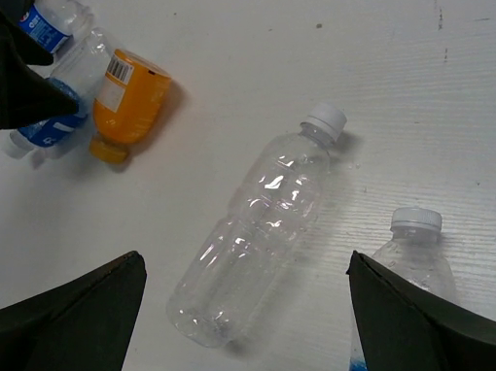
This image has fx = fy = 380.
1. In image coordinates, must the white cap at [419, 218] move up or down to reach the white-capped bottle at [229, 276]?
Down
2. From the camera's view, to reach the white cap at [419, 218], which way must the white-capped bottle travel horizontally?
Right
